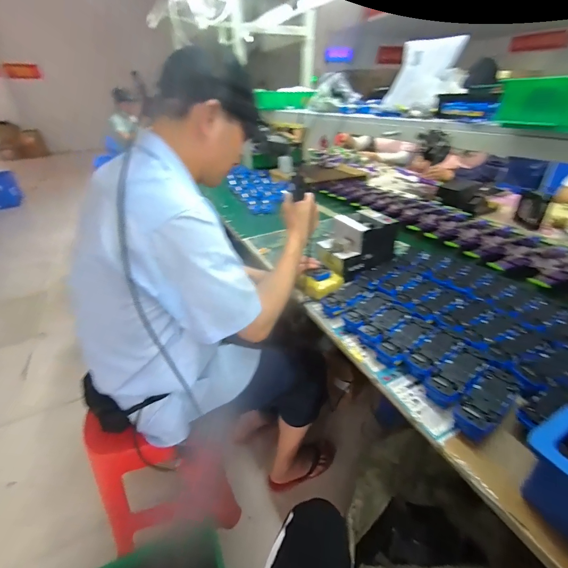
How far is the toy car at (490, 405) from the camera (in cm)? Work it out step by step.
Edges: (509, 372), (462, 435)
Actual size ≈ 12.2 cm
Size in the image = sqrt((509 - 462)^2 + (435 - 372)^2) = 79 px
Focal length ≈ 310 px
Depth = focal length * actual size / size in the image = 310 * 12.2 / 79 = 47.9 cm
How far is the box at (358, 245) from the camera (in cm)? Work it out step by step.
Edges: (317, 242), (395, 242)
Actual size ≈ 21.8 cm
Size in the image = 395 - 317 = 78 px
Depth = focal length * actual size / size in the image = 310 * 21.8 / 78 = 86.6 cm
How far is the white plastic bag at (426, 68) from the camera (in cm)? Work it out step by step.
Edges: (383, 106), (469, 35)
Actual size ≈ 31.9 cm
Size in the image = sqrt((469 - 383)^2 + (106 - 35)^2) = 112 px
Depth = focal length * actual size / size in the image = 310 * 31.9 / 112 = 88.3 cm
